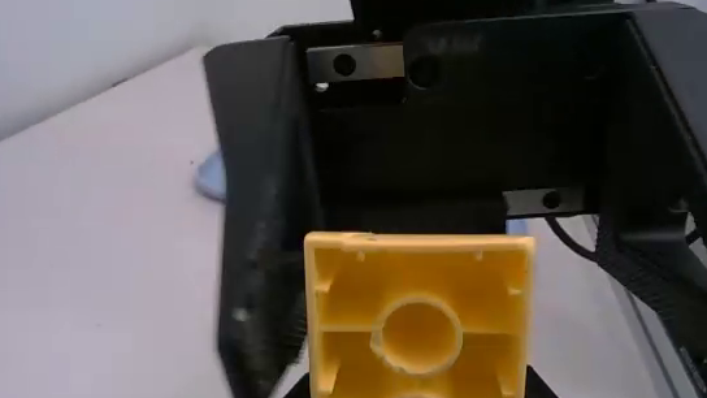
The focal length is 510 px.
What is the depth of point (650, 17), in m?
0.111
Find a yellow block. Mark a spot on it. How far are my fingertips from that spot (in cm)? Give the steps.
Where the fingertips would meet: at (416, 396), depth ≈ 9.5 cm
Yellow block: at (419, 318), depth ≈ 7.7 cm
Ahead = object depth - fingertip depth = 7.7 - 9.5 = -1.8 cm
Right of the fingertips ≈ 0.0 cm
Down from the fingertips ≈ -1.8 cm
Distance = √(ahead² + right² + down²) = √((-1.8)² + 0.0² + (-1.8)²) = 2.5 cm
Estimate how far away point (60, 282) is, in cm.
37.2
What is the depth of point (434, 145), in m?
0.133
